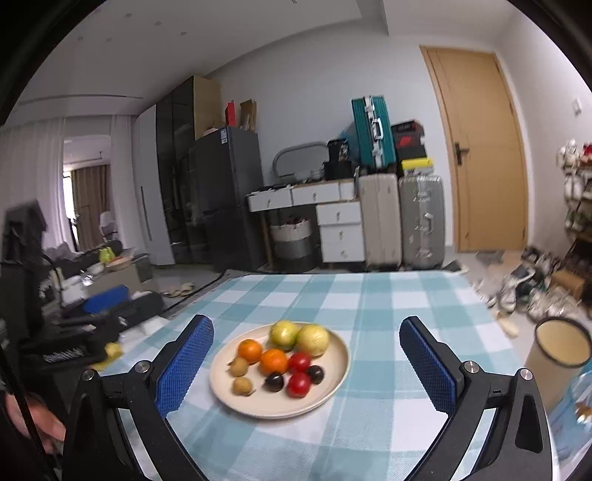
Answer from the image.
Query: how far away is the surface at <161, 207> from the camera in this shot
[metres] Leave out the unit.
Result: 2.52
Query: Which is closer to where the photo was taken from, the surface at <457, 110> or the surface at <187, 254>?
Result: surface at <457, 110>
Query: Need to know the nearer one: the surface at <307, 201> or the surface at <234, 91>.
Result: surface at <307, 201>
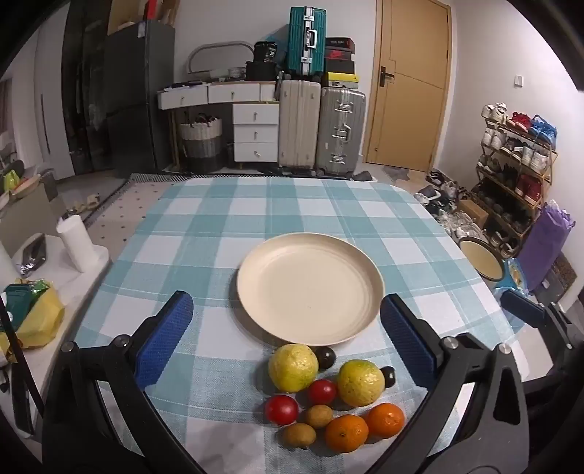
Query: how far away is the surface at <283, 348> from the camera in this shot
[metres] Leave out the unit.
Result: 0.19
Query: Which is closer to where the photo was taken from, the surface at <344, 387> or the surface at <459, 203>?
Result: surface at <344, 387>
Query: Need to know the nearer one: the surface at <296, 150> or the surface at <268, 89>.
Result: surface at <268, 89>
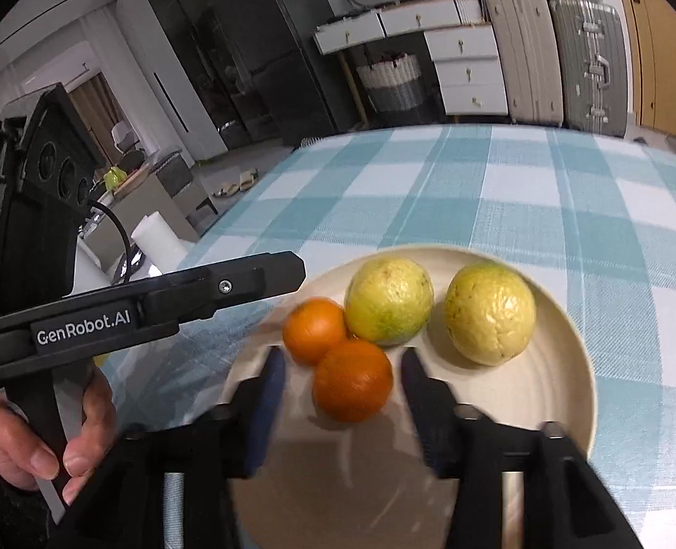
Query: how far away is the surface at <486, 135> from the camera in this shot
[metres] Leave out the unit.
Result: 0.32
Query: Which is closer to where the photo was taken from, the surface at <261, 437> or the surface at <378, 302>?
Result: surface at <261, 437>
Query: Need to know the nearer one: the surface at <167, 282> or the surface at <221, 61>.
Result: surface at <167, 282>
